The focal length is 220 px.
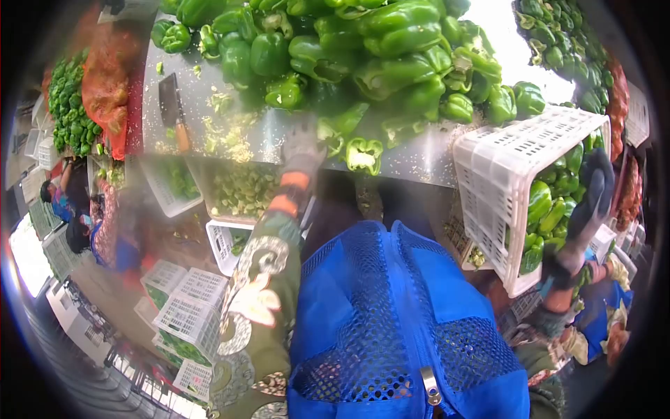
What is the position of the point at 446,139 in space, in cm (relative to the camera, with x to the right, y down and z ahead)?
(29.6, -14.9, 49.1)

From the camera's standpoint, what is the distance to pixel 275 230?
0.314m

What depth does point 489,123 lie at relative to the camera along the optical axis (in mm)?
456

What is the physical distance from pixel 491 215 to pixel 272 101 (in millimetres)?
557

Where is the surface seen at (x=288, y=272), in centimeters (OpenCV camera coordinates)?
(-6.5, 11.2, 29.6)

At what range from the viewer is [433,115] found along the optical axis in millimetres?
428

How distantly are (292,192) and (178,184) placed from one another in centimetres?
90.9

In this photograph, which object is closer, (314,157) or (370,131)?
(314,157)

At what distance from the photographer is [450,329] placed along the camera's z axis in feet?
0.548

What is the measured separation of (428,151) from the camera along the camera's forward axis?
50.4 cm

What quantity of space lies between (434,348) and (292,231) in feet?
0.869

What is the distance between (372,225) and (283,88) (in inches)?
12.92

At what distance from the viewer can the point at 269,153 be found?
1.711 ft

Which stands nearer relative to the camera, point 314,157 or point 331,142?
point 314,157

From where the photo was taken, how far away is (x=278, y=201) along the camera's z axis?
352mm

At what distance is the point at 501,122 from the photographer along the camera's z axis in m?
0.417

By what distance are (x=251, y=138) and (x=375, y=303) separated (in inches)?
18.85

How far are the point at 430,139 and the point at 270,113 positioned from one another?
1.319ft

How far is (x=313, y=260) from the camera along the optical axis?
0.390 metres

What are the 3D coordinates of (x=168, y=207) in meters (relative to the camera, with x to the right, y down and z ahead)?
(-0.913, 0.062, 0.934)
